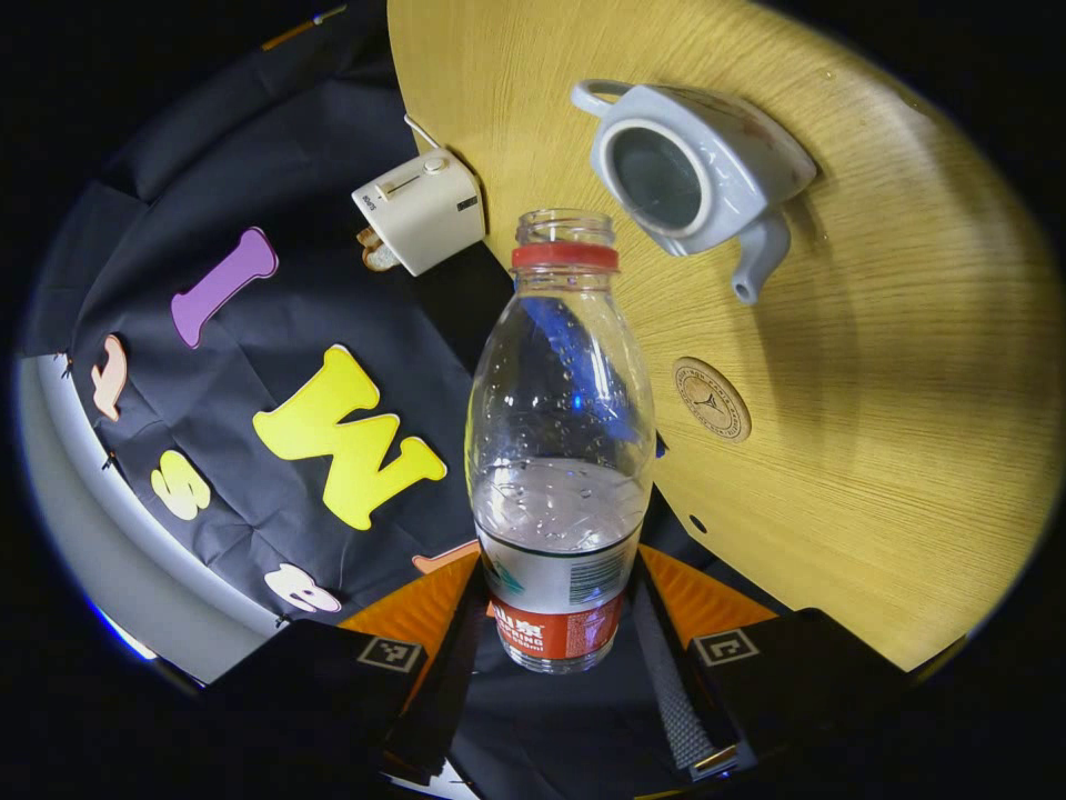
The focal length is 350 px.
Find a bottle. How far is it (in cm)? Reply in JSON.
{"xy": [560, 431], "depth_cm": 8.5}
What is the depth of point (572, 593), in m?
0.094
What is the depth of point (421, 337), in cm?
60.6
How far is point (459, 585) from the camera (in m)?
0.104
